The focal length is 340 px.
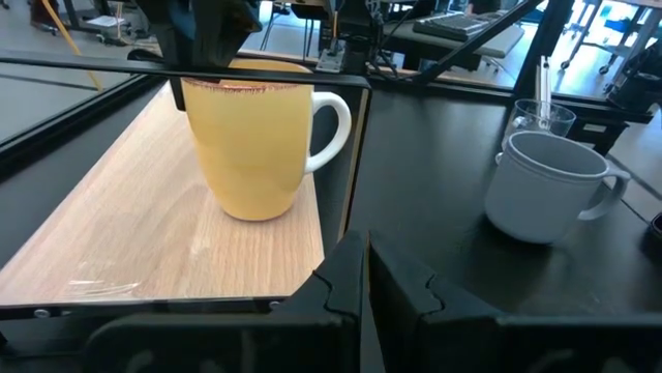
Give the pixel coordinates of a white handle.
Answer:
(332, 118)

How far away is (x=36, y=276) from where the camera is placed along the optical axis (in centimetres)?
19.6

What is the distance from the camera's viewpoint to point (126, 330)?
0.04 meters

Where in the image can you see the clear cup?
[538,112]

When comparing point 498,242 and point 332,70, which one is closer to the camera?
point 498,242

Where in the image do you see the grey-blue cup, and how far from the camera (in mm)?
(543, 182), 296 mm

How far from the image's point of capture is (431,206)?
38.2 cm

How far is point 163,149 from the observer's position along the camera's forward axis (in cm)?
32.2

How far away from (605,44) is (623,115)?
3.84 m

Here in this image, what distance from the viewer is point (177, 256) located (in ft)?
0.73

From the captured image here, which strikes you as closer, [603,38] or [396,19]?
[396,19]

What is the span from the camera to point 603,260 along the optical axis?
1.115 ft

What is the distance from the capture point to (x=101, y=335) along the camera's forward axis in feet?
0.12

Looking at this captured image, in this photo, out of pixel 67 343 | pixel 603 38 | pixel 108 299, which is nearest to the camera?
pixel 108 299

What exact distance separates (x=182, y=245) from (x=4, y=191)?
0.23 meters

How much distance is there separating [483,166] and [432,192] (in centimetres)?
12.1

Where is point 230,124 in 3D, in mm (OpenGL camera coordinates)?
(-61, 38, -198)

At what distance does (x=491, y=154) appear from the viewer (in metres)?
0.51

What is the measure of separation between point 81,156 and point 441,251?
0.41 meters

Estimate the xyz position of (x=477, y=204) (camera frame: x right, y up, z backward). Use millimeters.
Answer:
(171, -18, -397)
